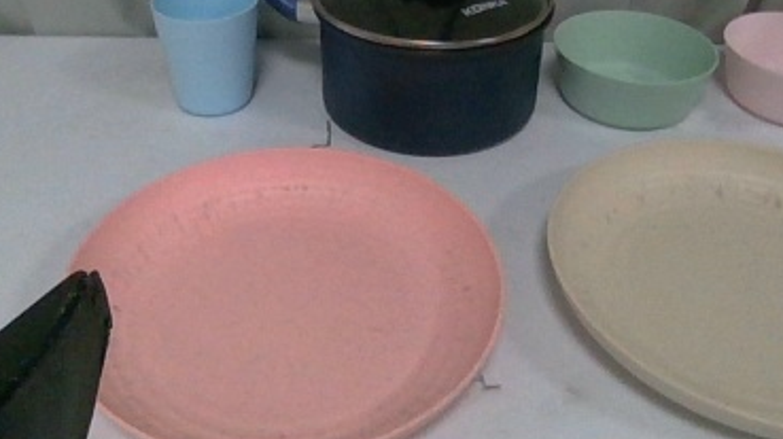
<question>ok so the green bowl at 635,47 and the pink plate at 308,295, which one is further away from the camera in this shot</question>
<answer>The green bowl is the farther one.</answer>
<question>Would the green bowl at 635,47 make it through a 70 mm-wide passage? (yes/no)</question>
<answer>No.</answer>
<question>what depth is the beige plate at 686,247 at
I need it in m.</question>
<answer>That's 0.489 m.</answer>
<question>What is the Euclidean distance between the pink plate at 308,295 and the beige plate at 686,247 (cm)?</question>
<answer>The distance is about 22.0 cm.</answer>
